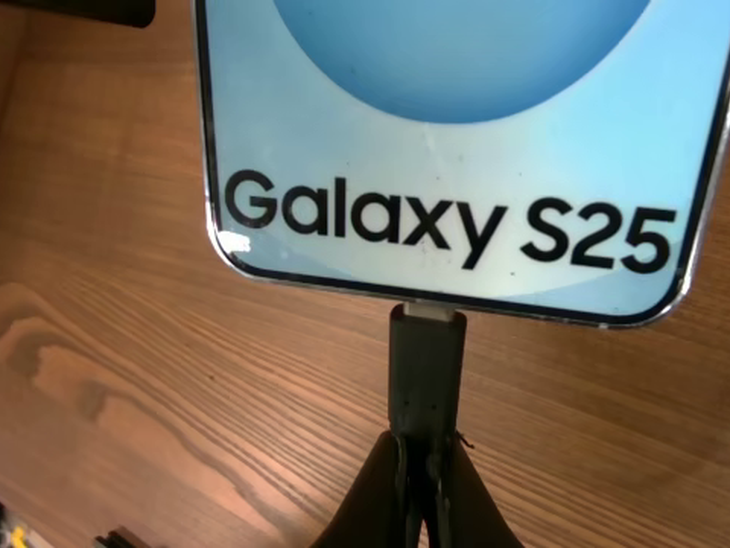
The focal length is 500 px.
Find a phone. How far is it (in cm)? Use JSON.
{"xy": [466, 145], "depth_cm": 6.7}
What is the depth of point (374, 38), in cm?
6.6
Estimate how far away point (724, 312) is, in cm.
29.5
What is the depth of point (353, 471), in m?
0.38
